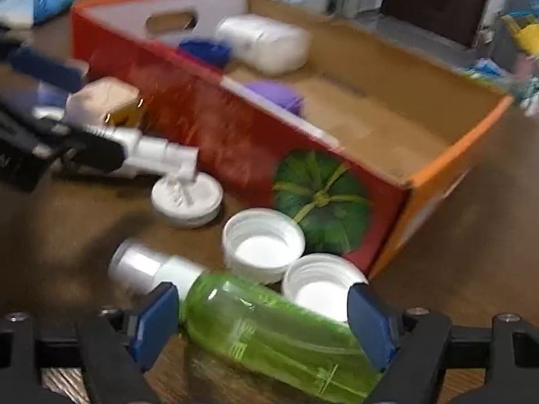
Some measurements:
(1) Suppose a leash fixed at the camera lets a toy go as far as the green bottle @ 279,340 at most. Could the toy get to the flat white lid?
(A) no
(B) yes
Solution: (A) no
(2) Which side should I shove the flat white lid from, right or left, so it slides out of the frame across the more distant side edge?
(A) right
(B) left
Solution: (B) left
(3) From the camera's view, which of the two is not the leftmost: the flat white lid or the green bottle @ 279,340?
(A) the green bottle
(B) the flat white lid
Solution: (A) the green bottle
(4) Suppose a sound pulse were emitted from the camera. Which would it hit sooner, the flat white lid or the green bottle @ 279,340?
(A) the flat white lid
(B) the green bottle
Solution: (B) the green bottle
